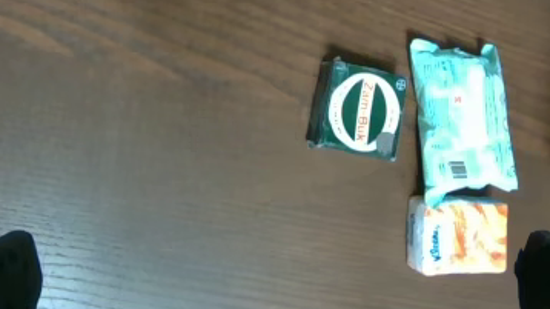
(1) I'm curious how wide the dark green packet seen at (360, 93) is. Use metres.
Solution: 0.065 m.
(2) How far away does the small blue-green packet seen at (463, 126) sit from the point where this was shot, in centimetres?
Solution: 37.4 cm.
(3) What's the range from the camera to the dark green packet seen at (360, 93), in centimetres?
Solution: 35.8 cm.
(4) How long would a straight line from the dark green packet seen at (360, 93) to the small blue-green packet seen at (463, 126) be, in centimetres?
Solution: 8.6 cm.
